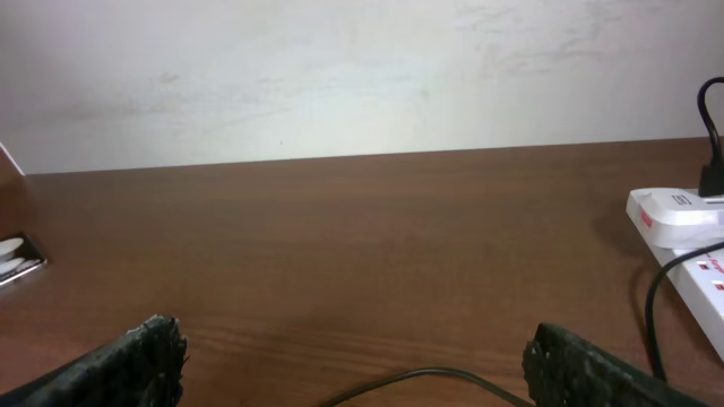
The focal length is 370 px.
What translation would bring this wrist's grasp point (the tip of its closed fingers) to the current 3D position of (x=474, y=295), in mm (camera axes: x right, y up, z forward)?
(103, -48, 230)

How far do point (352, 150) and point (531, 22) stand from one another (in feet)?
1.08

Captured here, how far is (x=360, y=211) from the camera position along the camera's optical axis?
1.582 feet

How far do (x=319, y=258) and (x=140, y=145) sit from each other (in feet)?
1.86

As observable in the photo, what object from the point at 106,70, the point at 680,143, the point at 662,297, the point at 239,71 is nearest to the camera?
the point at 662,297

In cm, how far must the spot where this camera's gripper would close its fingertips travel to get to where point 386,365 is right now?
20.6

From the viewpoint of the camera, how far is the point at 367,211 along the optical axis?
1.574 feet

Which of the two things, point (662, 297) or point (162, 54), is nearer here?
point (662, 297)

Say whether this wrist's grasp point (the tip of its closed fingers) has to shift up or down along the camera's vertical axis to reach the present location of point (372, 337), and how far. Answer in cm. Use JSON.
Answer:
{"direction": "down", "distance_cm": 7.7}

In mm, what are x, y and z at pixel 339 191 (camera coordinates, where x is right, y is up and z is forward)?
(-27, 16, 544)

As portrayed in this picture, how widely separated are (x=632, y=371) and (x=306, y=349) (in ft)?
0.89

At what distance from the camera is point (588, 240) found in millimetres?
364

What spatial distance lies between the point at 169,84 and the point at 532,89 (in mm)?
618

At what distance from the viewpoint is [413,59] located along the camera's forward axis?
0.55 metres

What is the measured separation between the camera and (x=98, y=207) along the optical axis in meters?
0.64

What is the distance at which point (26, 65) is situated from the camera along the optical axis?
718 millimetres

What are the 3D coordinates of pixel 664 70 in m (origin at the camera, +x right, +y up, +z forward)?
(0.409, 0.176, 0.486)

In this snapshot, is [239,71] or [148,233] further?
[239,71]

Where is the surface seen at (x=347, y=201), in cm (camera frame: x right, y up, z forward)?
(-1.5, 0.1, 51.3)

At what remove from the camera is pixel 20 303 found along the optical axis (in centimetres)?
42.6

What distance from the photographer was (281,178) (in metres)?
0.62

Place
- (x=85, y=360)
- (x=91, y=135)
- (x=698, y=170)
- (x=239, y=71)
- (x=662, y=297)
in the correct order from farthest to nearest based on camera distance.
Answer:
(x=91, y=135), (x=239, y=71), (x=698, y=170), (x=662, y=297), (x=85, y=360)

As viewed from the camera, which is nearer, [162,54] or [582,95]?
[582,95]

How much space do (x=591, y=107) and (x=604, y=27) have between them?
10.7 centimetres

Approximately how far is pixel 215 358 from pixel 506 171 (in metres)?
0.43

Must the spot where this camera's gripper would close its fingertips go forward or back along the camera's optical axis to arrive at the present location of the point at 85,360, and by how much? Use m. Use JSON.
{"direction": "back", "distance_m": 0.027}

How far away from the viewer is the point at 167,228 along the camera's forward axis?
52.7cm
